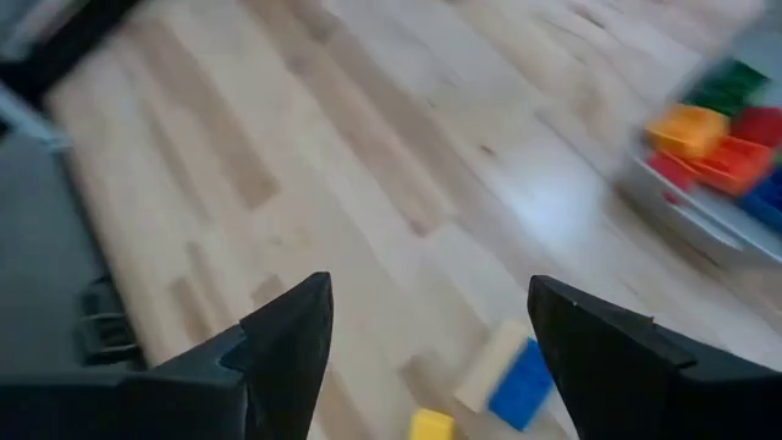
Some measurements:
To drag the blue block at (517, 401) away from the red block at (755, 127), should I pull it leftward in the picture? yes
Counting sideways only, which of the red block at (755, 127) or the blue block at (517, 401) sits farther from the right side of the frame? the blue block
If this image loads line by line from the bottom up, which of the red block at (755, 127) or the blue block at (517, 401) appears on screen first? the blue block
